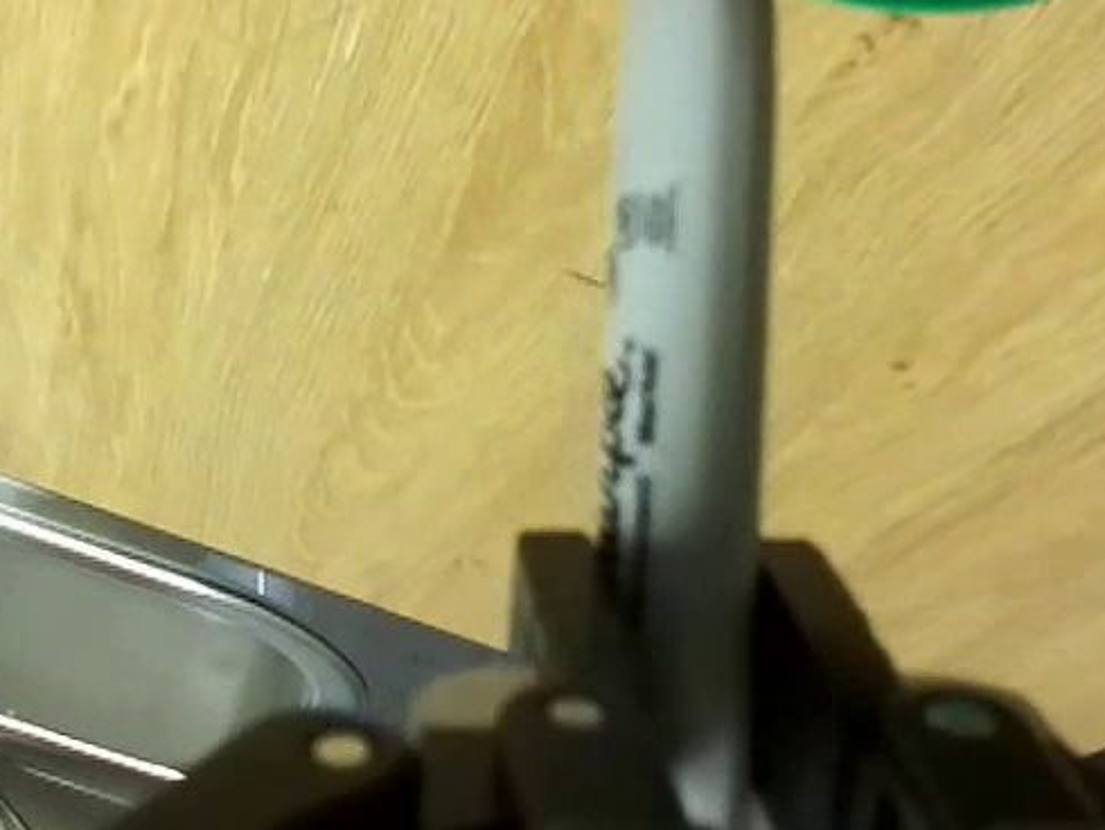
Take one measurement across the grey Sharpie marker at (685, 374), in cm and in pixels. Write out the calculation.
Physical span ≈ 1.5 cm
Endpoints: (602, 372), (762, 377)
Span in the image = √((762 - 602)² + (377 - 372)²) = 160 px
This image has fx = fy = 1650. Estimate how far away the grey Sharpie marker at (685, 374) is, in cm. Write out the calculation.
Distance = focal length × physical span / span in the image = 1650 × 1.5 / 160 = 15.5 cm
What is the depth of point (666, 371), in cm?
15.0
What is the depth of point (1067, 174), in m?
0.381
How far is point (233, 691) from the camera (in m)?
0.928
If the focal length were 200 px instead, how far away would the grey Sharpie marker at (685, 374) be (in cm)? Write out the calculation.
Distance = focal length × physical span / span in the image = 200 × 1.5 / 160 = 1.9 cm
